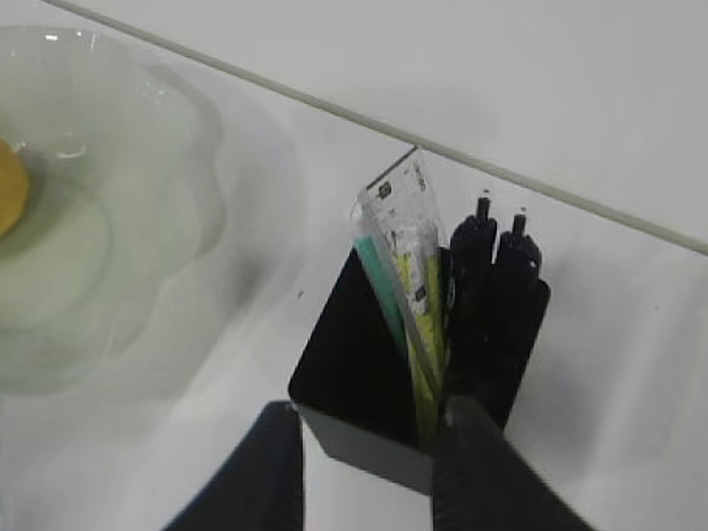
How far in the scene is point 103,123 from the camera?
43.0 cm

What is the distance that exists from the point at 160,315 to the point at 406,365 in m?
0.154

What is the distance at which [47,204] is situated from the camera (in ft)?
1.425

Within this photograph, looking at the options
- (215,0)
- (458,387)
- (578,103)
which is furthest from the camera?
(215,0)

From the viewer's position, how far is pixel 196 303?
0.403 metres

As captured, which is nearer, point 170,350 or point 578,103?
point 170,350

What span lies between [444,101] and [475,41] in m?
0.047

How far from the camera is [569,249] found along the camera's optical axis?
395 mm

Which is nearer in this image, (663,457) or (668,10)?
(663,457)

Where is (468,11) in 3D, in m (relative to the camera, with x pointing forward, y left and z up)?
(0.468, -0.070, 0.156)

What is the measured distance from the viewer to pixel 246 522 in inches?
3.21

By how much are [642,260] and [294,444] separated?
1.074 ft

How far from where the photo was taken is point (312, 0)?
0.483 m

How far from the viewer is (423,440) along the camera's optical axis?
26.5 cm

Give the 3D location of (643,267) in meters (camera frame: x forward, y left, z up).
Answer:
(0.386, -0.147, -0.001)

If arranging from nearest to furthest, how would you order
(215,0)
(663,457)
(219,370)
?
(663,457), (219,370), (215,0)

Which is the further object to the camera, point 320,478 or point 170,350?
point 170,350

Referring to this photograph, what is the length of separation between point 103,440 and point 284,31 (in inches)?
10.37

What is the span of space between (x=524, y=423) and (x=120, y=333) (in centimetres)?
20.9

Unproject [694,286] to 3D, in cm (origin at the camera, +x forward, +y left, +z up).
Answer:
(37.9, -17.0, -1.0)

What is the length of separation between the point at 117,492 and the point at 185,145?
0.565ft

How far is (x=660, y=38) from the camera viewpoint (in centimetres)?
44.6

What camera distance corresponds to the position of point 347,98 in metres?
0.450
